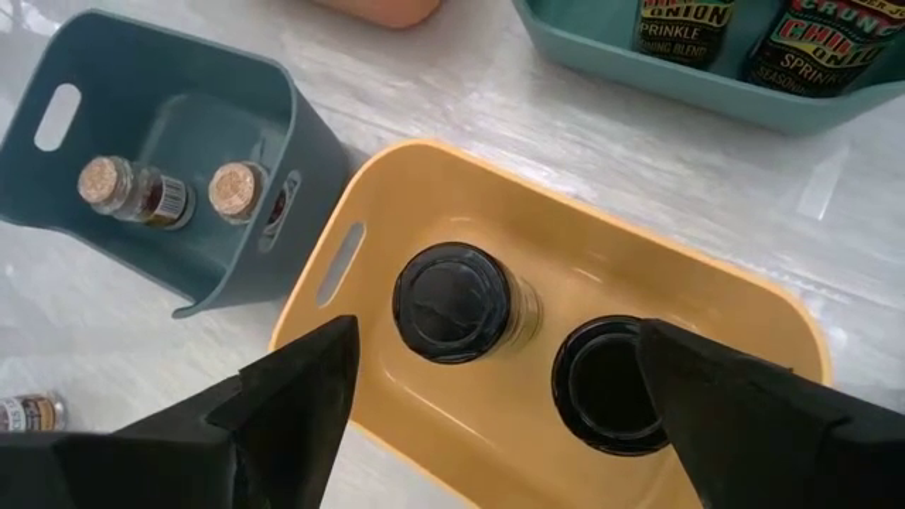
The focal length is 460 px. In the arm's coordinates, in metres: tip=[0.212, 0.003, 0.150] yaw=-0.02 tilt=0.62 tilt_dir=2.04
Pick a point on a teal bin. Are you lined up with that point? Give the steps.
Teal bin: at (190, 106)
Where the gripper would land, going straight down: (561, 337)
Offset right in the image: about -0.271 m
Offset up in the image: about 0.173 m
Image right, in the arm's axes = (cos(yaw), sin(yaw)) = (cos(-0.02), sin(-0.02)) = (1.000, -0.020)
Image up, in the arm's axes = (-sin(yaw), cos(yaw)) = (0.020, 1.000)
Move = offset right * image right + offset up * image up = -0.271 * (1.000, -0.020) + 0.173 * (0.020, 1.000) = (-0.268, 0.178) m
Goal = tip + move = (0.212, 0.003) + (-0.268, 0.178) = (-0.056, 0.181) m
Distance to move = sqrt((-0.268)^2 + 0.178^2) = 0.322 m
Lined up (within 0.02 m)? 0.322 >= 0.02, so no
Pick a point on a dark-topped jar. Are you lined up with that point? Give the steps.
Dark-topped jar: at (467, 306)
Where the gripper would land, going straight down: (561, 337)
Offset right in the image: about -0.021 m
Offset up in the image: about 0.011 m
Image right, in the arm's axes = (cos(yaw), sin(yaw)) = (cos(-0.02), sin(-0.02)) = (1.000, -0.020)
Image up, in the arm's axes = (-sin(yaw), cos(yaw)) = (0.020, 1.000)
Move = offset right * image right + offset up * image up = -0.021 * (1.000, -0.020) + 0.011 * (0.020, 1.000) = (-0.021, 0.011) m
Goal = tip + move = (0.212, 0.003) + (-0.021, 0.011) = (0.191, 0.014) m
Distance to move = sqrt((-0.021)^2 + 0.011^2) = 0.024 m
Lined up (within 0.02 m)? 0.024 >= 0.02, so no
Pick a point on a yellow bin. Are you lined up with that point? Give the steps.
Yellow bin: at (463, 416)
Where the gripper would land, going straight down: (561, 337)
Offset right in the image: about -0.054 m
Offset up in the image: about -0.043 m
Image right, in the arm's axes = (cos(yaw), sin(yaw)) = (cos(-0.02), sin(-0.02)) = (1.000, -0.020)
Image up, in the arm's axes = (-sin(yaw), cos(yaw)) = (0.020, 1.000)
Move = offset right * image right + offset up * image up = -0.054 * (1.000, -0.020) + (-0.043) * (0.020, 1.000) = (-0.055, -0.042) m
Goal = tip + move = (0.212, 0.003) + (-0.055, -0.042) = (0.157, -0.039) m
Distance to move = sqrt((-0.055)^2 + (-0.042)^2) = 0.069 m
Lined up (within 0.02 m)? 0.069 >= 0.02, so no
